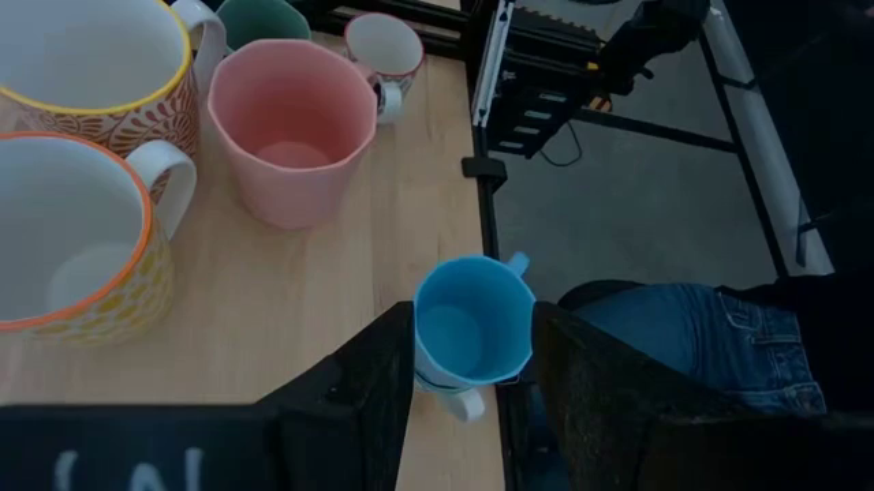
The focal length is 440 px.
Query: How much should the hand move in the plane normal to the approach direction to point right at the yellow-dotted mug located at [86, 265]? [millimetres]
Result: It's 224 mm to the left and 44 mm down in the gripper's frame.
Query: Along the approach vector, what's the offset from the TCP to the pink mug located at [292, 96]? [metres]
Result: About 0.201 m, forward only.
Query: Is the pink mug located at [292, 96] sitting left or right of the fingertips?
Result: The pink mug located at [292, 96]? left.
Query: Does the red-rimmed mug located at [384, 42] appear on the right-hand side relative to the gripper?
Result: no
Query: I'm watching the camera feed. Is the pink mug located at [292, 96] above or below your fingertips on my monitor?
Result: In the frame, the pink mug located at [292, 96] is above the fingertips.
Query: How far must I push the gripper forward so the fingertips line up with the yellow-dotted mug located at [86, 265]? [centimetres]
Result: 14.8 cm forward.
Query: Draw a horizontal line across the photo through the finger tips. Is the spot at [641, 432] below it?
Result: Yes.
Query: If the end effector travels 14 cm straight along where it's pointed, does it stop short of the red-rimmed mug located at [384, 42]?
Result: yes
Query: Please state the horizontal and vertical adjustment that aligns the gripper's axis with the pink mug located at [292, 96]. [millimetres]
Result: In the gripper frame, pointing the fingers straight at the pink mug located at [292, 96] calls for a shift of 105 mm to the left and 52 mm up.
